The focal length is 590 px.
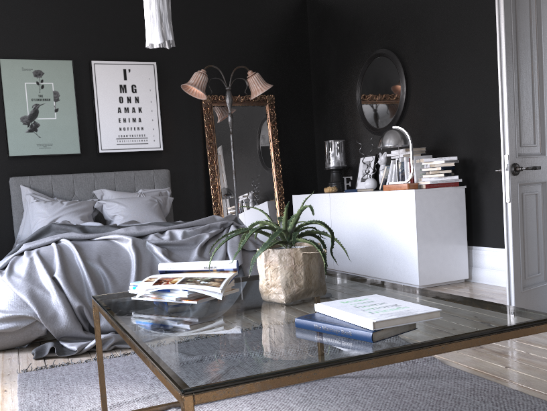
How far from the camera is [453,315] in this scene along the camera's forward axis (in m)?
1.73

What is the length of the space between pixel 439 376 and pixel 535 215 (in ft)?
5.35

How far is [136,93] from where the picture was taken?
7070 mm

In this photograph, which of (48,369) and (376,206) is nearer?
(48,369)

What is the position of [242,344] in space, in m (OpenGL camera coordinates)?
(-0.08, -0.37, -1.55)

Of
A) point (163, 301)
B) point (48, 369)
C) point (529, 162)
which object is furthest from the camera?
point (529, 162)

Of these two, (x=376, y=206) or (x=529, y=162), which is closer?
(x=529, y=162)

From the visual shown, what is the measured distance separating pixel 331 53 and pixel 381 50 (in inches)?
45.3

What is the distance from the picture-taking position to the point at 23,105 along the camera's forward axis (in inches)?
258

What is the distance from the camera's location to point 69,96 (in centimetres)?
676

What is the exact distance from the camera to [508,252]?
3.79 metres

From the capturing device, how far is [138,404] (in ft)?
8.97

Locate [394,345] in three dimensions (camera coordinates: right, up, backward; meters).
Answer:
(0.30, -0.34, -1.46)

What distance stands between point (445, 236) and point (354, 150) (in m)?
2.19

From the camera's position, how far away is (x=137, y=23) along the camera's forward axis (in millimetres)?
7134

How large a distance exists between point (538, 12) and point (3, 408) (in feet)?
13.0

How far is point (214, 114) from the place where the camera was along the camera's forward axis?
7.48m

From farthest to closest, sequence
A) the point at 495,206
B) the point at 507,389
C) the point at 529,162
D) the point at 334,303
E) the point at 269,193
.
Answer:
1. the point at 269,193
2. the point at 495,206
3. the point at 529,162
4. the point at 507,389
5. the point at 334,303

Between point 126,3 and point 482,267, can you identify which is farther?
point 126,3

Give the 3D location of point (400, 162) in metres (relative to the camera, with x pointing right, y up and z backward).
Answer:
(1.23, 0.42, -5.81)

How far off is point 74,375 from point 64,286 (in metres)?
0.88

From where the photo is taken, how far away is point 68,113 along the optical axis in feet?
22.1

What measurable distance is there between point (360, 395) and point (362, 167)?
4.56 meters
